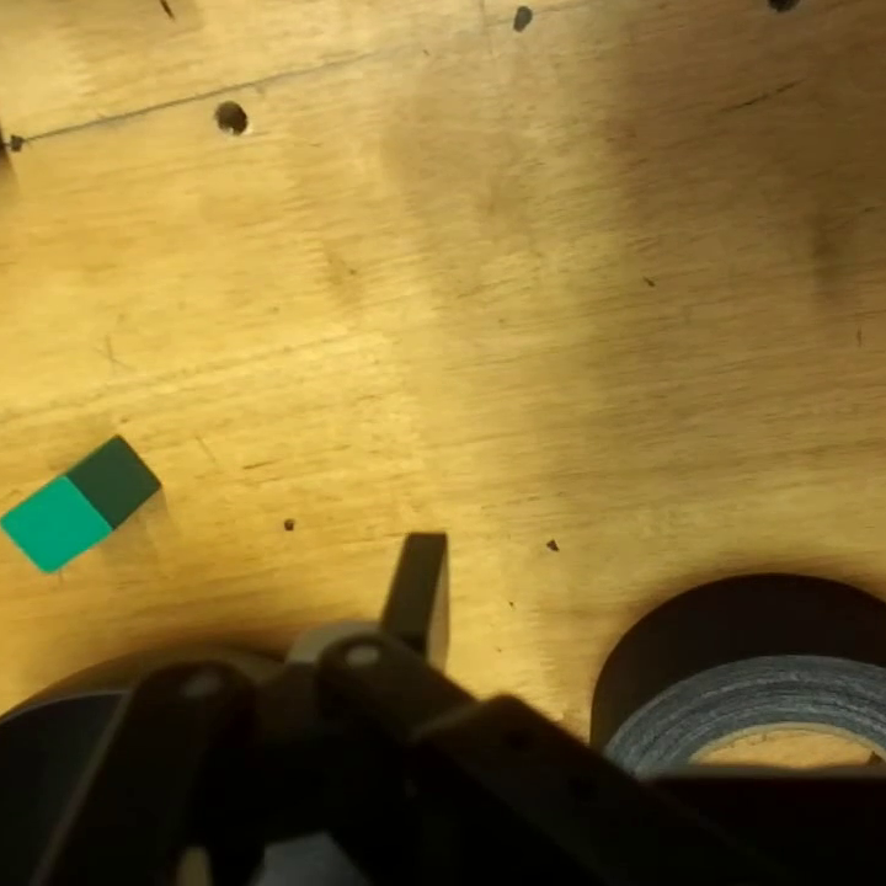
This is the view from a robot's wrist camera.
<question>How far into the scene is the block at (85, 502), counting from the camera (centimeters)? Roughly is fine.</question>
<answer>28</answer>
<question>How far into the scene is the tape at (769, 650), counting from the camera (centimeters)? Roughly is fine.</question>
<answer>26</answer>
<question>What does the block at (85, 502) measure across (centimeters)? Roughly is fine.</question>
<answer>2</answer>
